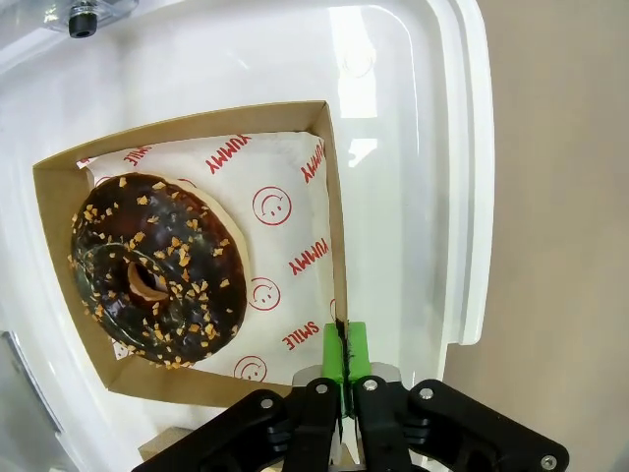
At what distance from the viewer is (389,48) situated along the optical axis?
13.4 cm

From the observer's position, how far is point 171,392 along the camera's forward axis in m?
0.178

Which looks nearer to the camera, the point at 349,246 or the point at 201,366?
the point at 349,246

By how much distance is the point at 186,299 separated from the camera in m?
0.137

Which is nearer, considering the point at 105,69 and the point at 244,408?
the point at 244,408

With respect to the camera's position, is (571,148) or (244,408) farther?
(571,148)

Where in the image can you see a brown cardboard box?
(332,186)

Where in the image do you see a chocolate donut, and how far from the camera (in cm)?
(157, 270), 13.4 cm

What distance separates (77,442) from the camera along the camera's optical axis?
22.3 centimetres

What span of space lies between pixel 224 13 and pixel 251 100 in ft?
0.138

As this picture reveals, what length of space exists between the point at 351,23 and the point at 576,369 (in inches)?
10.01

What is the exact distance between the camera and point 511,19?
0.131m

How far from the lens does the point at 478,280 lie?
0.473 ft

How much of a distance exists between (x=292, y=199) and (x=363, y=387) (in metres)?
0.088

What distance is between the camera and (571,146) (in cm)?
14.7

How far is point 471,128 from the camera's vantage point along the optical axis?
0.418ft

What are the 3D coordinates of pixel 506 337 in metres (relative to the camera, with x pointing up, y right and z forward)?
(-0.057, 0.113, 0.182)

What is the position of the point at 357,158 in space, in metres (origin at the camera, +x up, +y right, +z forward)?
(0.035, 0.019, 0.152)

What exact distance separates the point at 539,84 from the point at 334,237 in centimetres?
12.8
